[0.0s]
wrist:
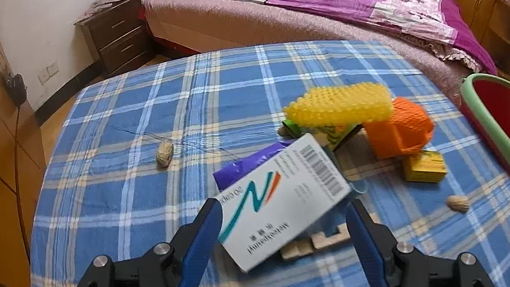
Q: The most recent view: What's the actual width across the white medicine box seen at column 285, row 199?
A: roughly 4.9 centimeters
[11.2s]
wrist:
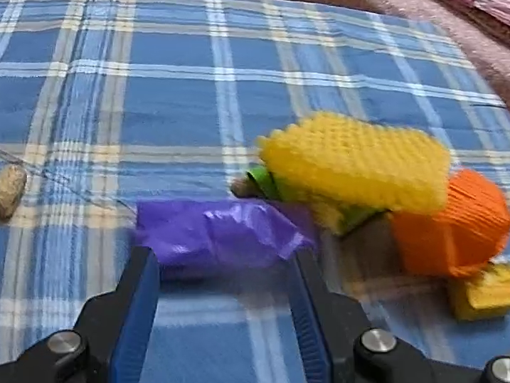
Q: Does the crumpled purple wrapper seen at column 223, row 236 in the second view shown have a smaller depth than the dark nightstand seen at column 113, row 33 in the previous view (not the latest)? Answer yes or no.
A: yes
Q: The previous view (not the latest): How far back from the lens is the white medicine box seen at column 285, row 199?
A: roughly 13.8 centimeters
